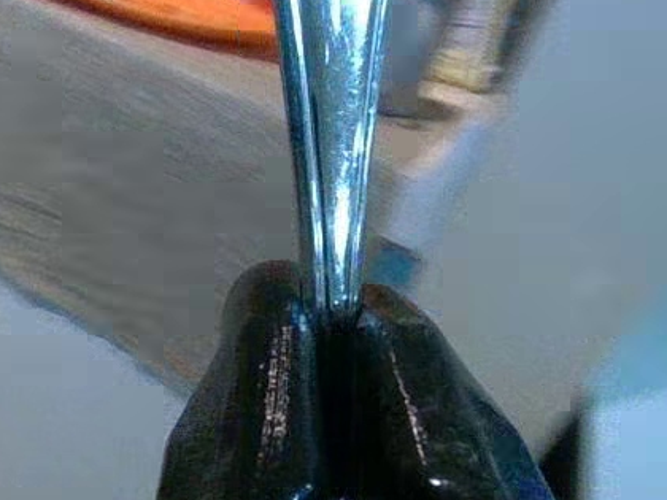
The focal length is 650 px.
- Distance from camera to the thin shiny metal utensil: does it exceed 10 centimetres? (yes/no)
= no
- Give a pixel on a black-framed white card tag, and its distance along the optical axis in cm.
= black-framed white card tag not visible
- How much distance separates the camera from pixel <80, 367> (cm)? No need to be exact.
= 45
